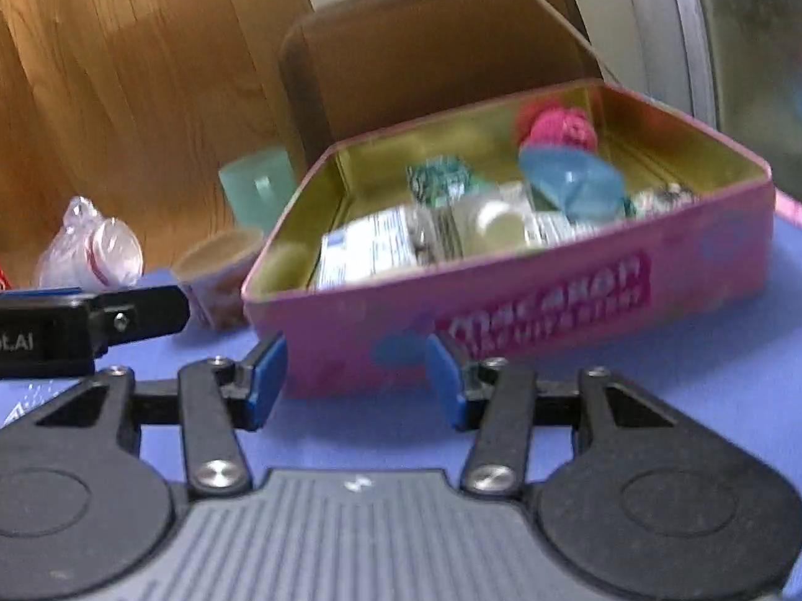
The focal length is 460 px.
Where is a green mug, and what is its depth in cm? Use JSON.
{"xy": [258, 194], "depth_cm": 42.5}
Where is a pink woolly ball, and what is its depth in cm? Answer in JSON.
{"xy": [562, 126], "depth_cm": 37.7}
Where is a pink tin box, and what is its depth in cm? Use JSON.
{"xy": [521, 306], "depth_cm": 19.3}
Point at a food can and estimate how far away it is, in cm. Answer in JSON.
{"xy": [218, 268], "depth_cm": 31.8}
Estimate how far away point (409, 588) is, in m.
0.039
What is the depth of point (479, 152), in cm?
45.3
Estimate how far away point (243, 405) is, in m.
0.091
